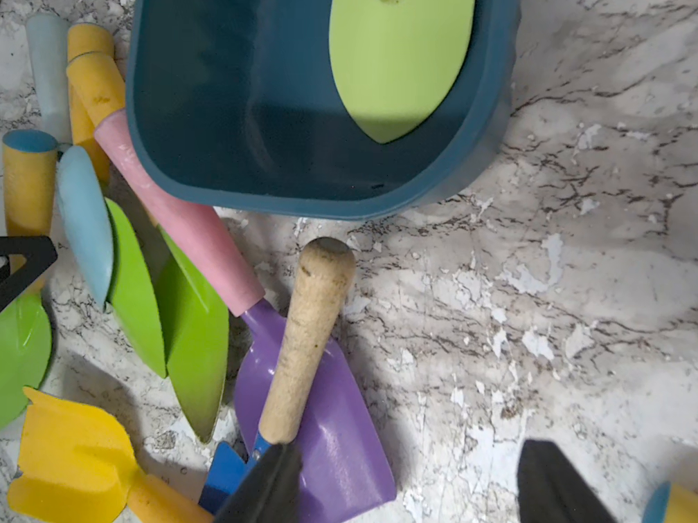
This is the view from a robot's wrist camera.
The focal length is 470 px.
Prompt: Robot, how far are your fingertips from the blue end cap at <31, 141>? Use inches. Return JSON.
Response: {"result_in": 11.1}

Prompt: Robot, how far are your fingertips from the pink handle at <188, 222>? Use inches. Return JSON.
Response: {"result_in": 5.9}

